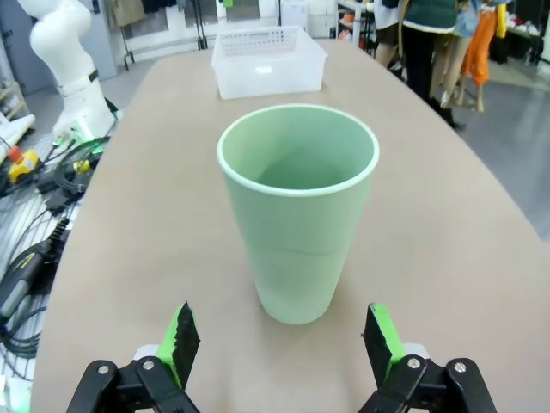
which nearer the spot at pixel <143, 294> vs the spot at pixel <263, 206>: the spot at pixel <263, 206>
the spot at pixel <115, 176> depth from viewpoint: 41.0 cm
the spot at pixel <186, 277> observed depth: 29.2 cm
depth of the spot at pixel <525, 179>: 165.6 cm
